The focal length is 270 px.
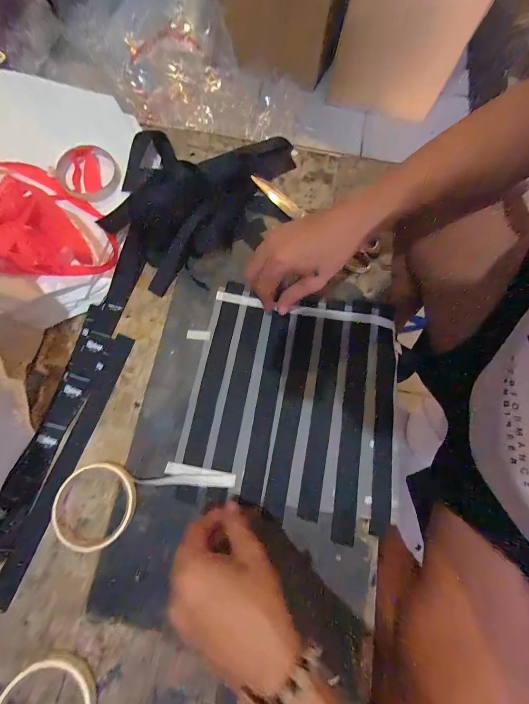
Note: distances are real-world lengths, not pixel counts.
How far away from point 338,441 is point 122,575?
0.933 ft

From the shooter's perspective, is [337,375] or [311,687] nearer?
[311,687]

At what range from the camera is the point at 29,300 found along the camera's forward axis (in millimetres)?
335

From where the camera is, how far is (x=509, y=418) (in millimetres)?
244

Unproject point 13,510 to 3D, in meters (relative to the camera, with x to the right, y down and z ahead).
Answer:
(-0.278, 0.176, 0.295)

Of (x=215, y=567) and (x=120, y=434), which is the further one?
(x=120, y=434)

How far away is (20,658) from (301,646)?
303mm

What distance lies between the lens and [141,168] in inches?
15.98

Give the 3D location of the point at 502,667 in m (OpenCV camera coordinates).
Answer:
(0.221, 0.294, 0.247)

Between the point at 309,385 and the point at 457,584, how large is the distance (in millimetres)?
279

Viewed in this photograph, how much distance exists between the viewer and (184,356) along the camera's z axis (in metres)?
0.362

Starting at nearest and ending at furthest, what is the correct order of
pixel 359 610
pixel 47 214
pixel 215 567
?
pixel 215 567
pixel 359 610
pixel 47 214

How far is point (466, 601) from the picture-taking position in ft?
0.958

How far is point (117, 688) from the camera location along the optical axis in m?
0.262

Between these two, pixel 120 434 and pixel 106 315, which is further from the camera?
pixel 106 315

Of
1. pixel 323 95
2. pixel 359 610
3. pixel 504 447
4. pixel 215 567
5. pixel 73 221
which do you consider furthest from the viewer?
pixel 323 95

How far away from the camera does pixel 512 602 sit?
28.7 cm

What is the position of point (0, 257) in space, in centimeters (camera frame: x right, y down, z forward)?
(-32.7, -11.7, 33.0)

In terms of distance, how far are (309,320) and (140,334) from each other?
0.232 meters

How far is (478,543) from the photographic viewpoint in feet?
1.097

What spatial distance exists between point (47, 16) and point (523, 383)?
1580 mm

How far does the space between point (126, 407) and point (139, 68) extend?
108.5 centimetres

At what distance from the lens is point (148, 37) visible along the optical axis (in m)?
0.913
